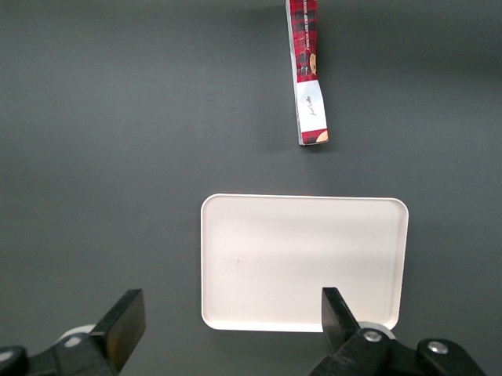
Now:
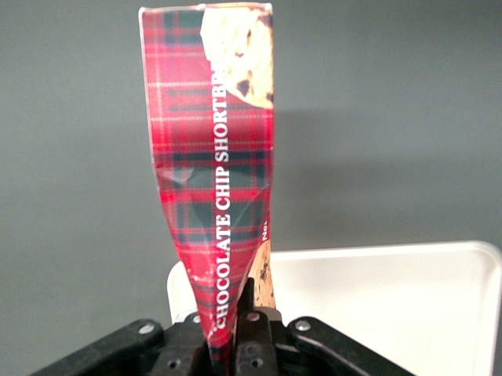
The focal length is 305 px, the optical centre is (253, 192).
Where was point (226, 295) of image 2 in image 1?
moved
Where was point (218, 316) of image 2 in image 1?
moved
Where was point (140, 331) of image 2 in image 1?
on the gripper
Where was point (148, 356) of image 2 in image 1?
on the gripper
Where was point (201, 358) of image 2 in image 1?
on the gripper
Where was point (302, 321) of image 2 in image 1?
on the gripper
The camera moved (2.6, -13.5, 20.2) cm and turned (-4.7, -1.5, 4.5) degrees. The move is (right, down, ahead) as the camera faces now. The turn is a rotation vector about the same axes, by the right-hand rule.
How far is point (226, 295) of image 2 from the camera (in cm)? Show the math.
Match in image 1: it moved, so can't triangulate
Depth by eye ≈ 9.1 cm
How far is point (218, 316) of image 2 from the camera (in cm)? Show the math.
Match in image 1: it moved, so can't triangulate
Depth by eye ≈ 9.3 cm
